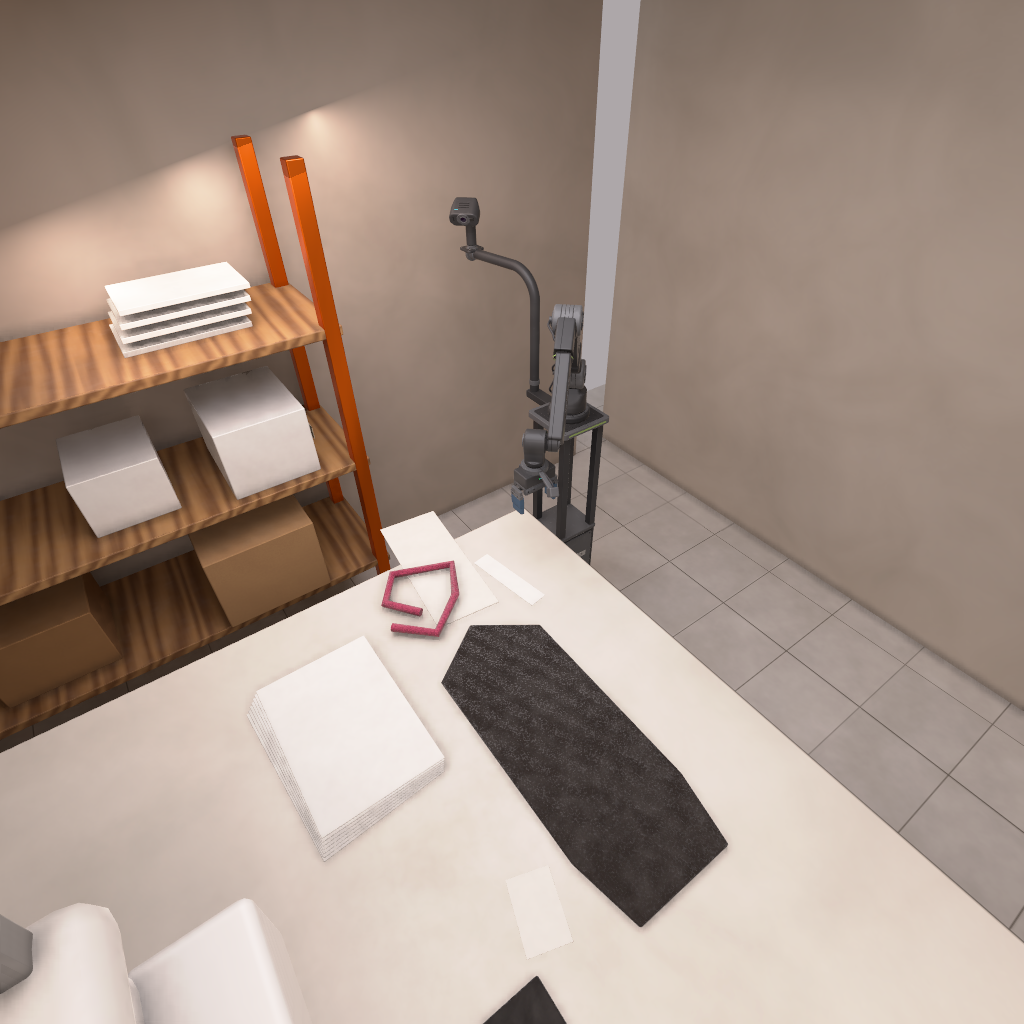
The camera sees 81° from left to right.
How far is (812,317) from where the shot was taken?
2.155 m

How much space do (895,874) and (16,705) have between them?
221.6 centimetres

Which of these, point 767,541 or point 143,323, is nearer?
point 143,323

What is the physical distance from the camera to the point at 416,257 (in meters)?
2.176

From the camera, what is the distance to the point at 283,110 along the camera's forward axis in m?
1.712

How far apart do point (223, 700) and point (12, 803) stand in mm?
398

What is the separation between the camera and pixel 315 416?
211.7 centimetres

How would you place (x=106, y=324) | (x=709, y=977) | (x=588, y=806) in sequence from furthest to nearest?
(x=106, y=324), (x=588, y=806), (x=709, y=977)

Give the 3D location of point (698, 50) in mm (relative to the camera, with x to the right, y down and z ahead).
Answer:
(661, -1636, 2120)

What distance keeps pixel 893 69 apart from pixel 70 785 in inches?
106.05

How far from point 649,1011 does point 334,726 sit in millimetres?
743

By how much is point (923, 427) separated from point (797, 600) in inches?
32.91

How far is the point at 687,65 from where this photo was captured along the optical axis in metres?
2.174

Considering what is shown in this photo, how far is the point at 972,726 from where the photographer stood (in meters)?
2.041

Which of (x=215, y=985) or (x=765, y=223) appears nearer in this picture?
(x=215, y=985)

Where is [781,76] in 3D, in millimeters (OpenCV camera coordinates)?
(870, -1406, 1930)

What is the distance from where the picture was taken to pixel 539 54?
2053 mm

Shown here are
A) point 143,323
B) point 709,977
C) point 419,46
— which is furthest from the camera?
point 419,46

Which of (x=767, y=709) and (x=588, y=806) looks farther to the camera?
(x=767, y=709)

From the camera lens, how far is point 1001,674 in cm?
209.3

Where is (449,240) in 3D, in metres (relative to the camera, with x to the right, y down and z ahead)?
(-0.232, -1.006, 2.217)

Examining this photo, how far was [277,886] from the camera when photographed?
3.421ft

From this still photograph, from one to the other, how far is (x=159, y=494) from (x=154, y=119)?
3.225ft
